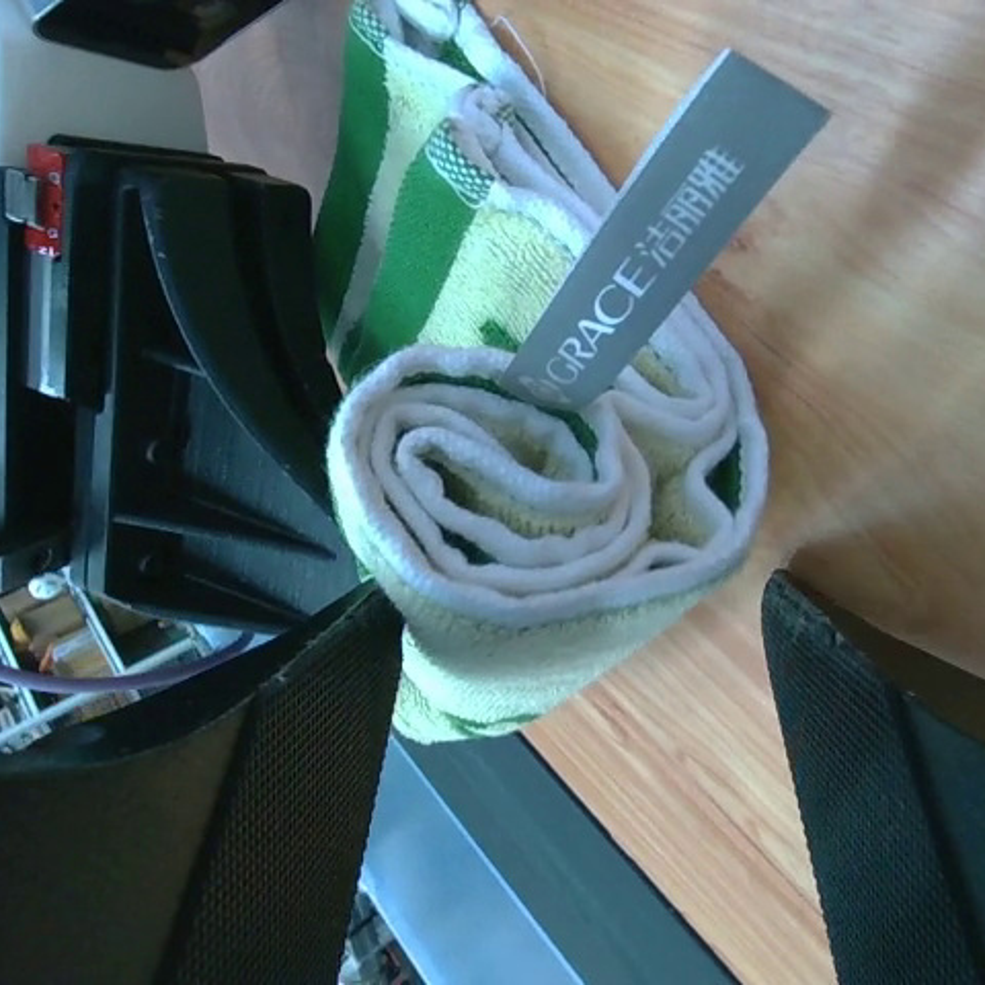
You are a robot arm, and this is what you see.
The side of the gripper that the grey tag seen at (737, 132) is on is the right.
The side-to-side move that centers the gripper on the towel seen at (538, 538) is 0.7 cm left.
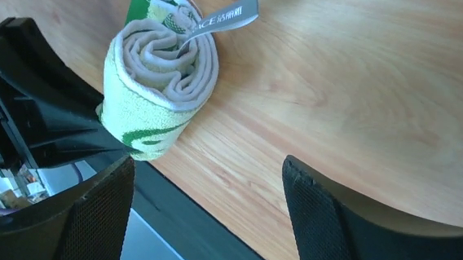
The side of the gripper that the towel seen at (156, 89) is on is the left.
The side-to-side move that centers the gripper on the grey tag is 1.3 cm right.
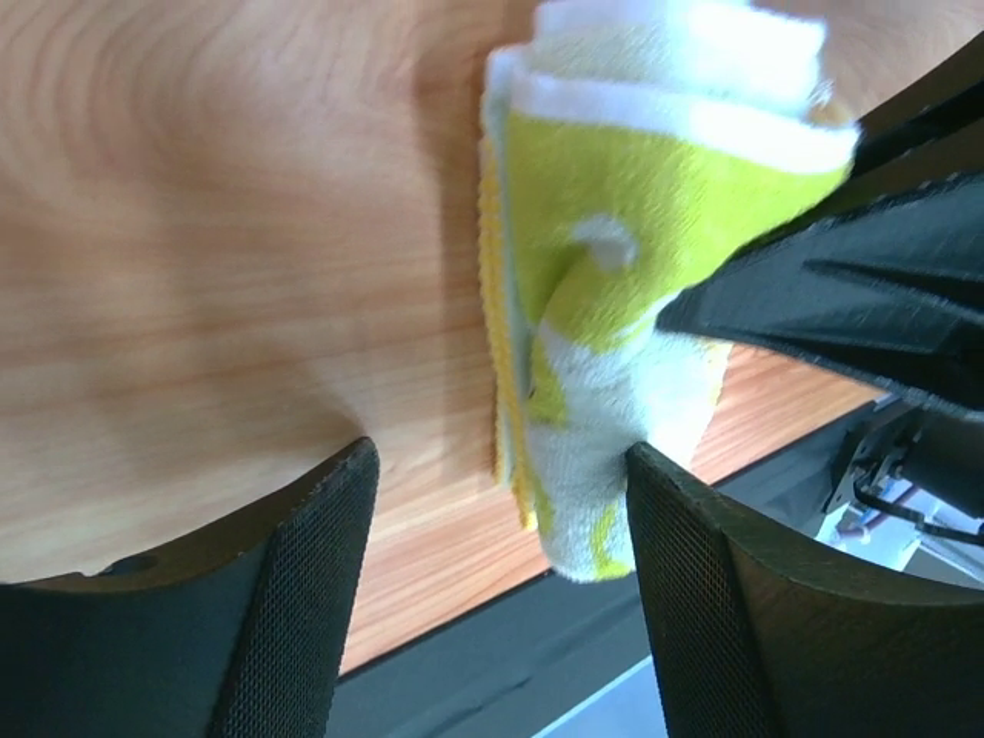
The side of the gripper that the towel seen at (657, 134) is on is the right.
